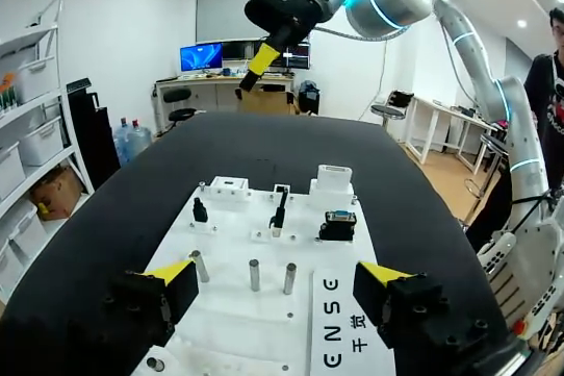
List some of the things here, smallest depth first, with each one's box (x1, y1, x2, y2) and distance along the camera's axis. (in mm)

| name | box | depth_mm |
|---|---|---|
| metal peg | [283, 262, 297, 295] | 163 |
| metal peg | [249, 259, 260, 292] | 165 |
| metal peg | [189, 250, 209, 283] | 170 |
| black connector plug | [193, 197, 208, 223] | 243 |
| cardboard box | [238, 90, 299, 115] | 1606 |
| black office chair | [370, 90, 414, 130] | 1918 |
| white desk | [154, 75, 293, 129] | 2178 |
| computer monitor | [180, 43, 223, 72] | 2378 |

